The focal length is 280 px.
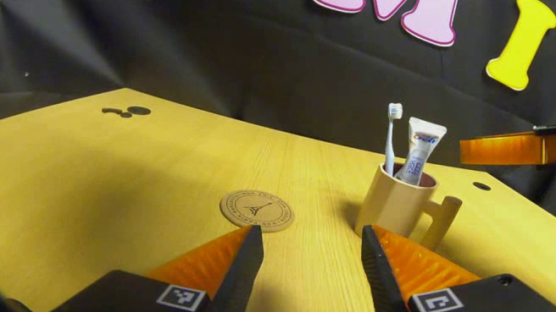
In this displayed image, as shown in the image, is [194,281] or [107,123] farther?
[107,123]

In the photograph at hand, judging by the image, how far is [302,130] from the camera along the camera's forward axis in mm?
664

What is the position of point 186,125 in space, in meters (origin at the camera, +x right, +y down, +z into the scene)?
(-0.196, -0.067, 0.555)

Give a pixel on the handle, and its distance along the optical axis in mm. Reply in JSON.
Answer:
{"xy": [442, 221], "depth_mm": 260}

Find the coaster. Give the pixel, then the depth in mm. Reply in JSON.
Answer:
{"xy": [257, 210], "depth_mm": 344}

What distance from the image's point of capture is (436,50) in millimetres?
498

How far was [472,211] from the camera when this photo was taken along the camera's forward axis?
43.4cm

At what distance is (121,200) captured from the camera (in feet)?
0.917

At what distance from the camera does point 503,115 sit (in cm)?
55.8

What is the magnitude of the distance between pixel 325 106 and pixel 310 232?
1.267ft

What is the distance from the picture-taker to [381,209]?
0.301 m

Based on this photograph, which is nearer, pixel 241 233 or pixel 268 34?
pixel 241 233

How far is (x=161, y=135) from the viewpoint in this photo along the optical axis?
475mm

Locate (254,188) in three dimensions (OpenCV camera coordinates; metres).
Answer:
(-0.035, 0.055, 0.401)

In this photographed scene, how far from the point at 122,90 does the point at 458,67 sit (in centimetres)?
87.3

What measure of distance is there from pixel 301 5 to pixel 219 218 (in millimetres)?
479

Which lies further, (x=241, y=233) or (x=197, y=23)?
(x=197, y=23)

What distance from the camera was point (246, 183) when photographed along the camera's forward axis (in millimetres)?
408

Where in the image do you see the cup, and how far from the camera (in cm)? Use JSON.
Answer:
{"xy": [397, 206], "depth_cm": 28.7}

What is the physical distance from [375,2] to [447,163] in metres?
0.539
